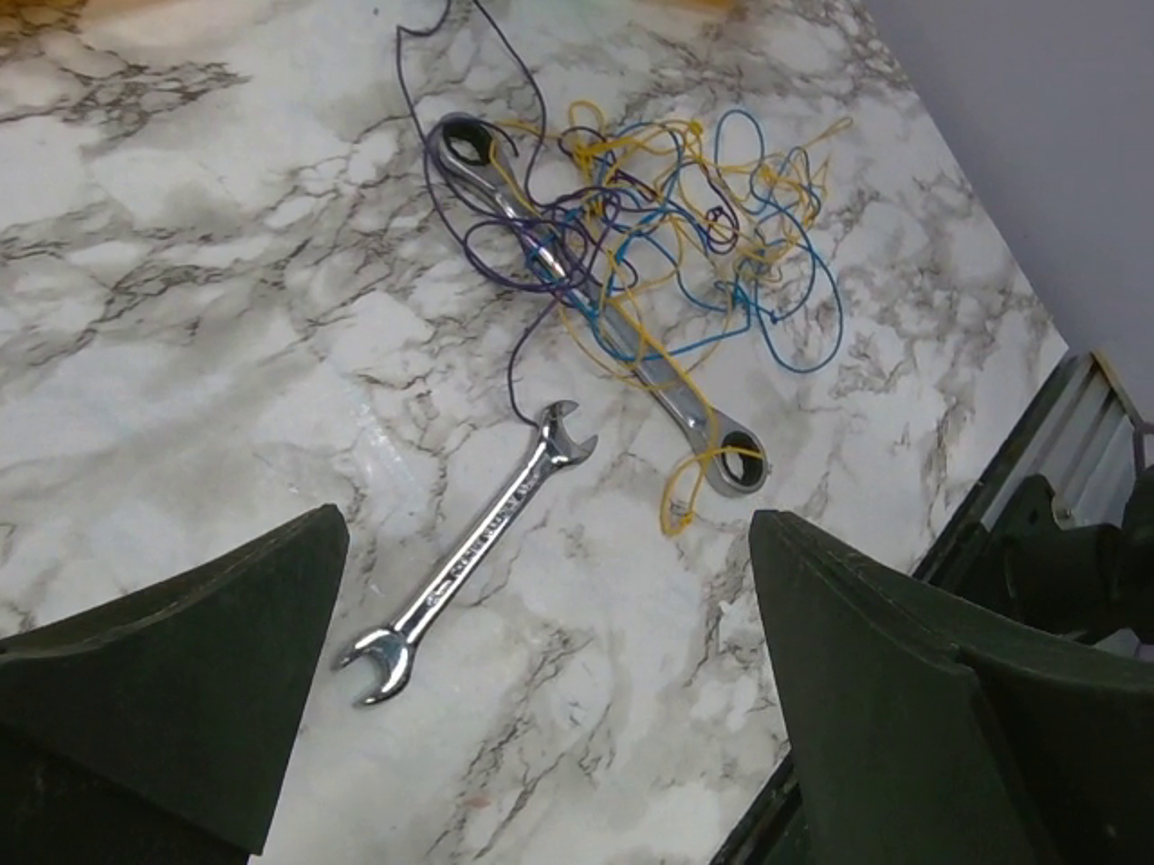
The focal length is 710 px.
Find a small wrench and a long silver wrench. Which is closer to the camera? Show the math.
Small wrench: at (390, 644), depth: about 24.7 cm
Long silver wrench: at (466, 154), depth: about 33.0 cm
Comparison: 24.7 < 33.0
Closer to the camera: small wrench
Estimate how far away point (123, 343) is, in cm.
23.4
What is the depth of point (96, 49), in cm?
25.7
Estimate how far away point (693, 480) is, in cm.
34.7
